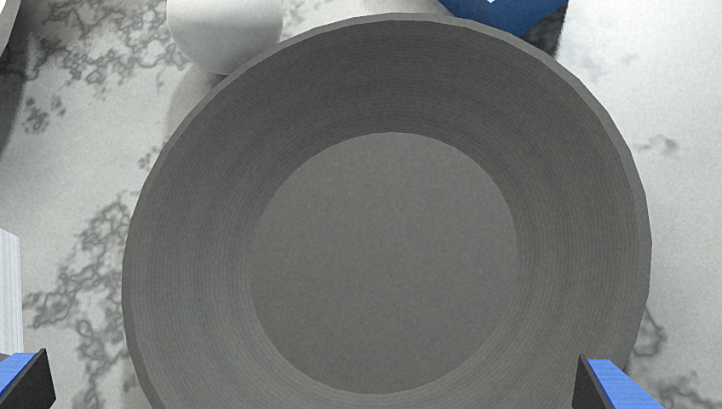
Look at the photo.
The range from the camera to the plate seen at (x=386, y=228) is 199 millimetres.
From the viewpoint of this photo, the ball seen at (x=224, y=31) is 210 millimetres away.
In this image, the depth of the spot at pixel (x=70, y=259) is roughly 228 millimetres.
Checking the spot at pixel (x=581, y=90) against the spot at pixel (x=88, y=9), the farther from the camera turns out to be the spot at pixel (x=88, y=9).
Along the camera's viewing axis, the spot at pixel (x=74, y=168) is 243 millimetres out.
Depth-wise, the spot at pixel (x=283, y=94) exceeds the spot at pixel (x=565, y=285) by 42 millimetres.
